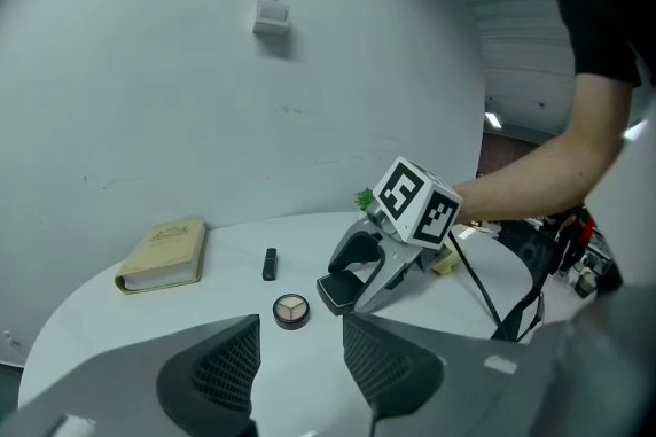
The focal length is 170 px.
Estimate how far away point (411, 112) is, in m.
0.606
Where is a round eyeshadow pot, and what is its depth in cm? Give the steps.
Pixel: (291, 309)
Opposite edges: (273, 311), (309, 311)
Span in the image = 309 - 273 = 36 px
Actual span ≈ 4.7 cm
Distance from the camera = focal length * actual span / span in the image = 170 * 4.7 / 36 = 22.2 cm
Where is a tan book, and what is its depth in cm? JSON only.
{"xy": [169, 255], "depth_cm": 26.9}
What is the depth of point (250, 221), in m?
0.511
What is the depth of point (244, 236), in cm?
43.0
